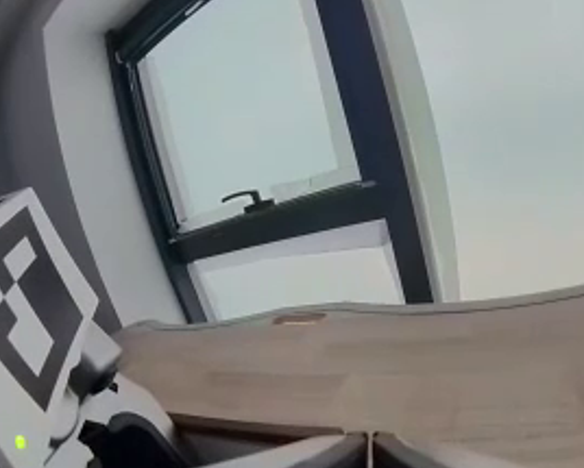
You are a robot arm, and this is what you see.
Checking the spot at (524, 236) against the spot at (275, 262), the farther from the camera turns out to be the spot at (275, 262).
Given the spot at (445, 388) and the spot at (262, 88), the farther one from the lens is the spot at (262, 88).
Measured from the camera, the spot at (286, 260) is 107 centimetres away.
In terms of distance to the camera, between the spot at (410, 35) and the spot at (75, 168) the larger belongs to the spot at (75, 168).
